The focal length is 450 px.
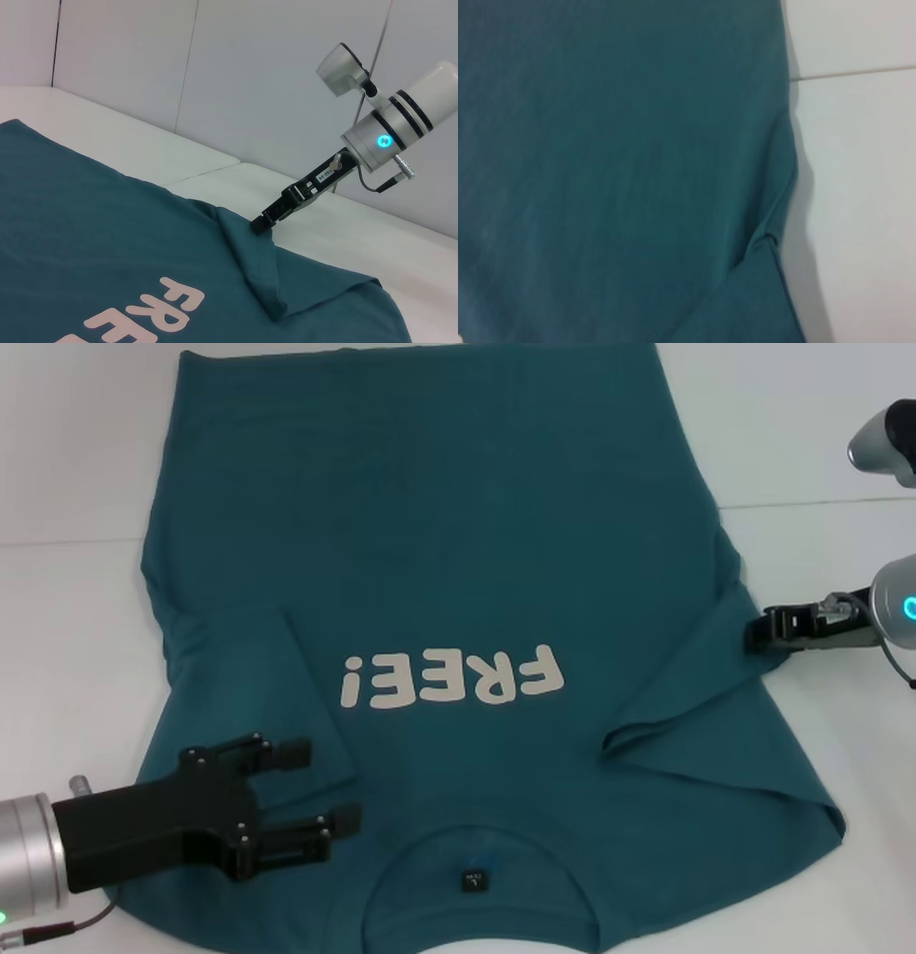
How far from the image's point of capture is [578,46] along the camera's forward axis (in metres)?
0.345

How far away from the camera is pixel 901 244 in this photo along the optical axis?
217mm

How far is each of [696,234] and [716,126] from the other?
0.241ft

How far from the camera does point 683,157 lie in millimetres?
270

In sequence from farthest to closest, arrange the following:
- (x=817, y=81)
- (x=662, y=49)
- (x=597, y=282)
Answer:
1. (x=662, y=49)
2. (x=817, y=81)
3. (x=597, y=282)

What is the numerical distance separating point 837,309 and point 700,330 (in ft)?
0.208

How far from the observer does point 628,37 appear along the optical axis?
13.36 inches

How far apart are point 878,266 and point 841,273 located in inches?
0.68

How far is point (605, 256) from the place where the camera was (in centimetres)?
24.4

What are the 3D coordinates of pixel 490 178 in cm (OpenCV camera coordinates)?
(-12.6, 0.4, 29.2)

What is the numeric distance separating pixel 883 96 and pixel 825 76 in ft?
0.122

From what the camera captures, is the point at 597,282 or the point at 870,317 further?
the point at 597,282

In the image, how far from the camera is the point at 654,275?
23.2cm

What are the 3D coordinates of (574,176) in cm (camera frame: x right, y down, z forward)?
(-6.9, 0.3, 27.8)

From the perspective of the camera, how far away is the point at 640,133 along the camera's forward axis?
0.286 metres

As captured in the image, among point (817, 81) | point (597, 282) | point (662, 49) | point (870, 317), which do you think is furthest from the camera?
point (662, 49)

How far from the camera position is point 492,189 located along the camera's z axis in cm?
28.7

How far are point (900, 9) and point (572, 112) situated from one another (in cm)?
22.9

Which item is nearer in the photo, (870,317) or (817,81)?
(870,317)

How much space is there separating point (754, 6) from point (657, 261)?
20.2cm

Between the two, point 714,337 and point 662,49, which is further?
point 662,49

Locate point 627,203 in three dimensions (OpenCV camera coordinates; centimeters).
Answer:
(-3.5, 1.8, 26.0)

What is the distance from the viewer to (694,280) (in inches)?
8.89
